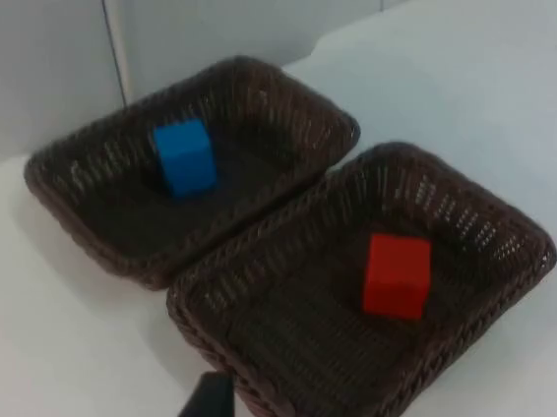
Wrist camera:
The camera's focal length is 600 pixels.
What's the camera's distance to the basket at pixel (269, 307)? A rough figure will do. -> approx. 21 inches
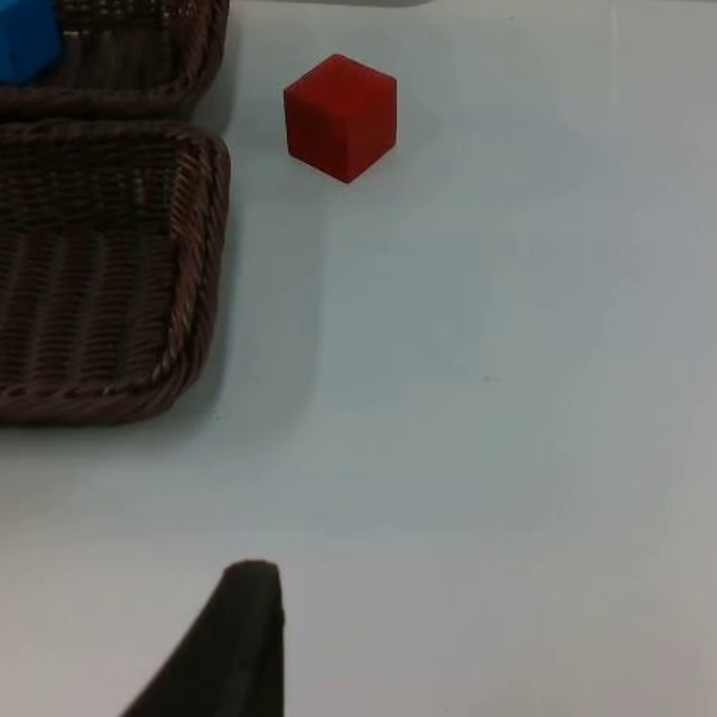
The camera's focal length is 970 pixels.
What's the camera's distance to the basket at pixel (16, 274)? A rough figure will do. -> approx. 21 inches
